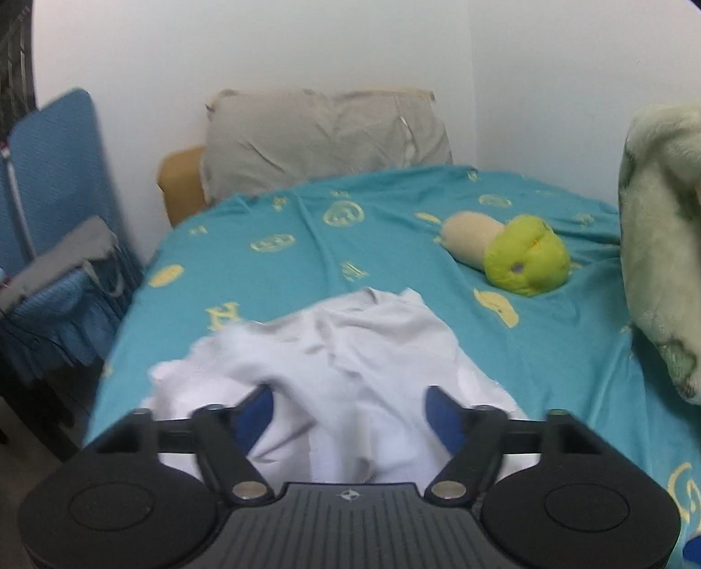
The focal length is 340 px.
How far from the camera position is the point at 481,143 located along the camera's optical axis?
3.808 ft

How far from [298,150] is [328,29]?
0.472m

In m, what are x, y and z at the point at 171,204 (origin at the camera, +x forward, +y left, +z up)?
(0.830, 0.492, 0.227)

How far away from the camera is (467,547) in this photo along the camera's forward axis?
0.040 meters

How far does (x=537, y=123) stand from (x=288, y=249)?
34.64 inches

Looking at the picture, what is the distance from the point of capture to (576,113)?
27.55 inches

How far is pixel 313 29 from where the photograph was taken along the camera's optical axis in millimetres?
824

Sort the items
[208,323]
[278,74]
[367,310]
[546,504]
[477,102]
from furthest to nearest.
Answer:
[477,102] > [278,74] > [208,323] > [367,310] > [546,504]

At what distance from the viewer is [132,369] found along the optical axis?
331 millimetres

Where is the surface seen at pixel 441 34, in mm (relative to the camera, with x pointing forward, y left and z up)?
(915, -312, 879)

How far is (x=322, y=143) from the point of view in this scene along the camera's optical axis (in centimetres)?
78.7

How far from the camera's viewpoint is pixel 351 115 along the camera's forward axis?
80.6 centimetres

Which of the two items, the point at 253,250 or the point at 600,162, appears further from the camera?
the point at 600,162

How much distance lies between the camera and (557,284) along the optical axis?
354 millimetres

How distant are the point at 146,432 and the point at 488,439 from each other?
0.304 feet

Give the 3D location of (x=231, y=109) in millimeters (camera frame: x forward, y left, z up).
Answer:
(785, 315, 473)

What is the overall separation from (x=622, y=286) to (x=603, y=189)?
53.0 centimetres

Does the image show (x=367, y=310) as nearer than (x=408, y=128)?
Yes

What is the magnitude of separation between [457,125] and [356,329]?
3.487ft

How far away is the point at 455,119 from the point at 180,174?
2.990ft

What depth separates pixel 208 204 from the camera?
816 mm

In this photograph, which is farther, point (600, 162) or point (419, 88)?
point (419, 88)

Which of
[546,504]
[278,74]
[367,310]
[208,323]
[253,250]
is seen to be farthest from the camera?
[278,74]
